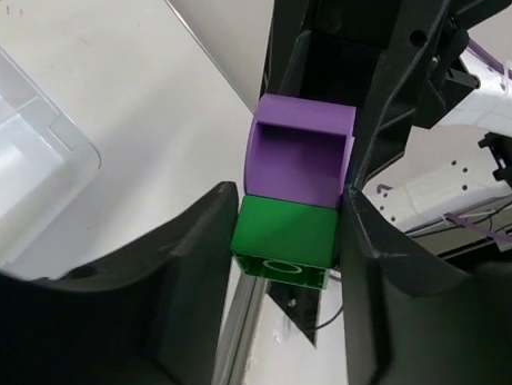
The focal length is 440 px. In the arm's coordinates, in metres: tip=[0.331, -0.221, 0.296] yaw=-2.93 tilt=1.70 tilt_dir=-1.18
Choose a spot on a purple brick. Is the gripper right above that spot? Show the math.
Purple brick: pixel (298, 151)
Going straight down, the gripper lands at: (282, 195)
Gap right in the image ≈ -0.008 m, ignoring height (the point only appears right of the landing spot because of the viewpoint)
Gap up in the image ≈ 0.006 m
Image right, in the arm's axes = (cos(yaw), sin(yaw)) = (cos(-2.93), sin(-2.93)) = (-0.978, -0.210)
Image up, in the arm's axes = (-sin(yaw), cos(yaw)) = (0.210, -0.978)
Move = gap right * image right + gap up * image up = -0.008 * (-0.978, -0.210) + 0.006 * (0.210, -0.978) = (0.009, -0.004) m
New position = tip + move = (0.331, -0.221) + (0.009, -0.004) = (0.340, -0.225) m
Distance to move = sqrt(0.009^2 + (-0.004)^2) = 0.010 m
Lined up (within 0.02 m)? 0.010 < 0.02, so yes
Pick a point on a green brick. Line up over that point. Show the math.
Green brick: pixel (283, 237)
Going straight down, the gripper lands at: (282, 195)
Gap right in the image ≈ 0.003 m
Gap up in the image ≈ -0.017 m
Image right, in the arm's axes = (cos(yaw), sin(yaw)) = (cos(-2.93), sin(-2.93)) = (-0.978, -0.210)
Image up, in the arm's axes = (-sin(yaw), cos(yaw)) = (0.210, -0.978)
Move = gap right * image right + gap up * image up = 0.003 * (-0.978, -0.210) + (-0.017) * (0.210, -0.978) = (-0.007, 0.016) m
New position = tip + move = (0.331, -0.221) + (-0.007, 0.016) = (0.324, -0.205) m
Distance to move = sqrt((-0.007)^2 + 0.016^2) = 0.017 m
Already lined up (within 0.02 m)? 0.017 < 0.02, so yes
